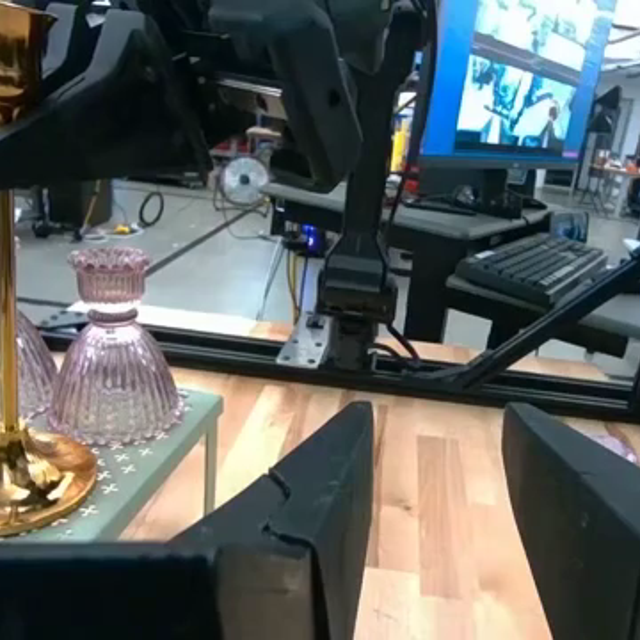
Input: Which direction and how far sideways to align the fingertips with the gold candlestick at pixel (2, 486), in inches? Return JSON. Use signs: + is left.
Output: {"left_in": 6.8}
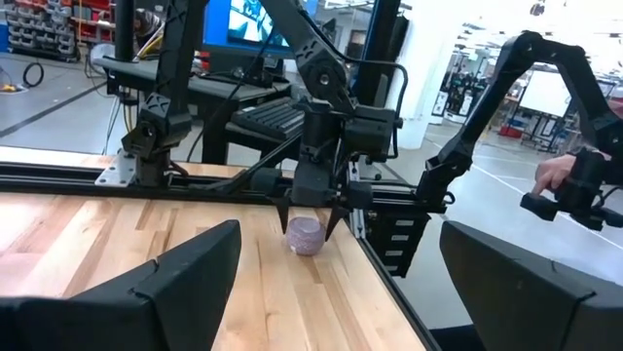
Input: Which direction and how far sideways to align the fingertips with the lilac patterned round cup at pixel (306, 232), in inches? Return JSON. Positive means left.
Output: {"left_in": 0.9}
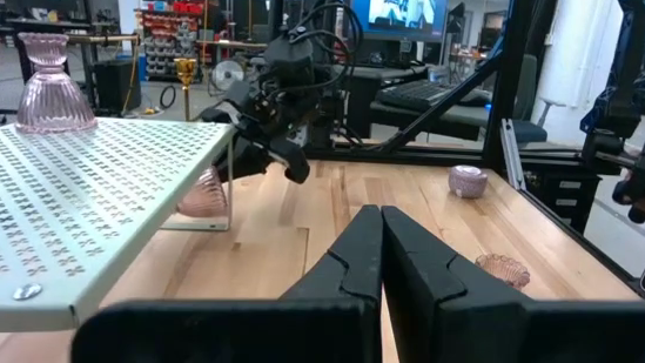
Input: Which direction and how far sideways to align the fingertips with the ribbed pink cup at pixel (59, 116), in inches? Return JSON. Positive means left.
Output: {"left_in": 10.1}
